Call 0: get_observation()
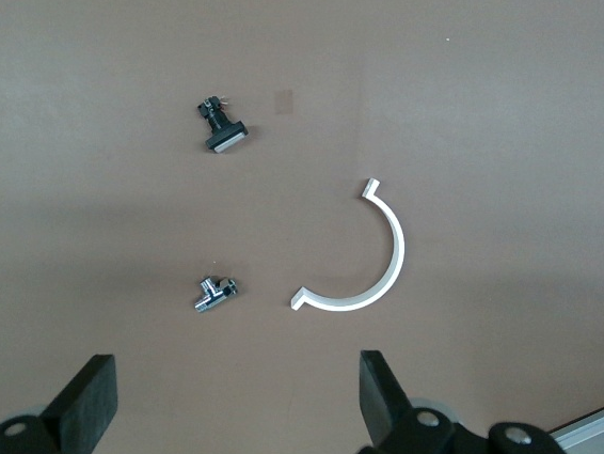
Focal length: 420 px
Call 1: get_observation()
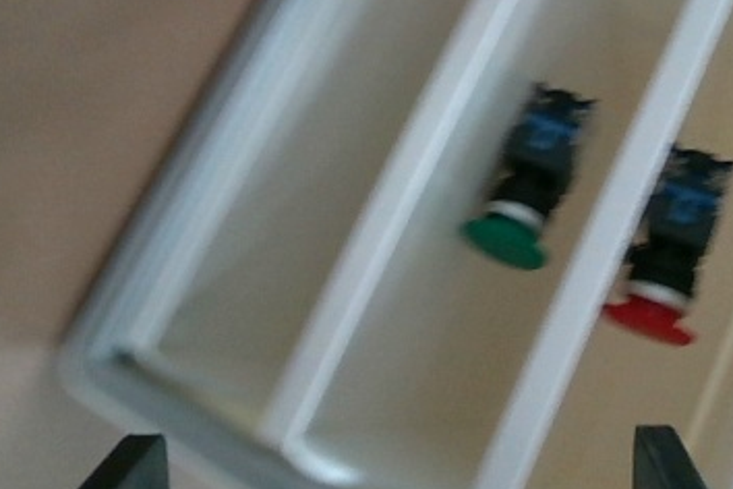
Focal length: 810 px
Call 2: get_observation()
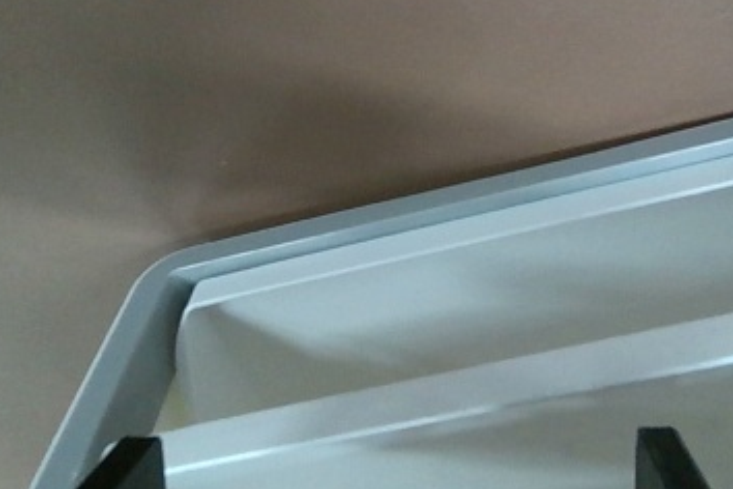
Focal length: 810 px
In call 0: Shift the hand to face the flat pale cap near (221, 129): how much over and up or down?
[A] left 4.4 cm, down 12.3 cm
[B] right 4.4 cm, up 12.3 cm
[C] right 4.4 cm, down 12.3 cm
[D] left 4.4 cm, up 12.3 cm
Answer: D
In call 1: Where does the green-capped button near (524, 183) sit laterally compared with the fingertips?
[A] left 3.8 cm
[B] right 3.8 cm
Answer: B
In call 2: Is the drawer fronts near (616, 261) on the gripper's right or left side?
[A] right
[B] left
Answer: A
